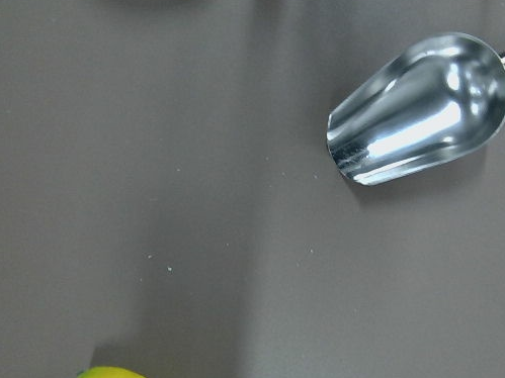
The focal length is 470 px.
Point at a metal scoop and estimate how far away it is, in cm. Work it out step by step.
Location: (435, 104)
Edge pixels: (448, 33), (497, 131)
Apparent size = sqrt((497 - 448)^2 + (131 - 33)^2) = 110 px
True size: about 8.7 cm
Depth = focal length * true size / apparent size = 470 * 8.7 / 110 = 37.2 cm
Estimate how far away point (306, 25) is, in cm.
40.6
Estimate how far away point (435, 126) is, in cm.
37.8
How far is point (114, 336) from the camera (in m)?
0.383
